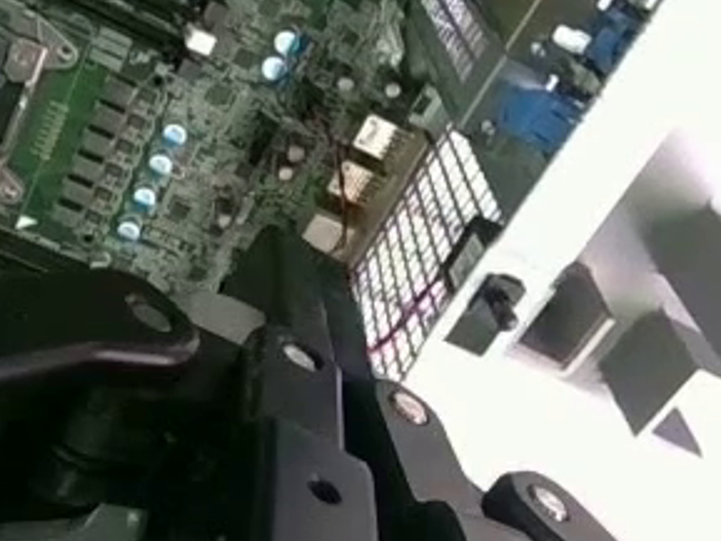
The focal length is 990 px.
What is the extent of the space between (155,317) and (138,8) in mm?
238

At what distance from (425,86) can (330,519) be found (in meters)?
0.262

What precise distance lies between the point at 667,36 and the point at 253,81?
17.9 cm

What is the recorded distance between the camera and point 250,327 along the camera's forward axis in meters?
0.132

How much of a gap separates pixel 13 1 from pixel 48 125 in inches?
1.73

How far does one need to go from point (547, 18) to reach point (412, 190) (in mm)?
98

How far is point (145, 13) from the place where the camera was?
1.069ft

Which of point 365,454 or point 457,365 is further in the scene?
point 457,365

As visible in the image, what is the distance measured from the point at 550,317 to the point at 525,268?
0.603ft

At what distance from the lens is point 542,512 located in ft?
0.380

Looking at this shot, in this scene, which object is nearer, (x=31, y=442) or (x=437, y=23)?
(x=31, y=442)

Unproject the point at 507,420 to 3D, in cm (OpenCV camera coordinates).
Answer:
(6.3, 6.6, 44.1)

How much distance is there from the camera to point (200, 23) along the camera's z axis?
0.316m

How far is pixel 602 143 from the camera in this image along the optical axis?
19.8 cm

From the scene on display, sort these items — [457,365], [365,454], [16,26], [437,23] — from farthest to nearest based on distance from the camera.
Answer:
[16,26]
[437,23]
[457,365]
[365,454]

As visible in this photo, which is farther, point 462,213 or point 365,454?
point 462,213

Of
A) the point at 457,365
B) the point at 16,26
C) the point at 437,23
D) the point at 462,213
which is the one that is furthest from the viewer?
the point at 16,26

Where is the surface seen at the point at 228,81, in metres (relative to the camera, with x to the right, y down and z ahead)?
(-0.046, -0.065, 0.341)

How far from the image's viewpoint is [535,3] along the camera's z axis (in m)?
0.228

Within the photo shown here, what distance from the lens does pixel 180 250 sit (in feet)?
1.214

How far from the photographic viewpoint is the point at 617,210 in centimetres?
39.2

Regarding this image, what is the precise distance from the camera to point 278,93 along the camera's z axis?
344 millimetres

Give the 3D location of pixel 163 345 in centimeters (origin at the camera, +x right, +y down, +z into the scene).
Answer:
(-2.2, 0.8, 10.7)
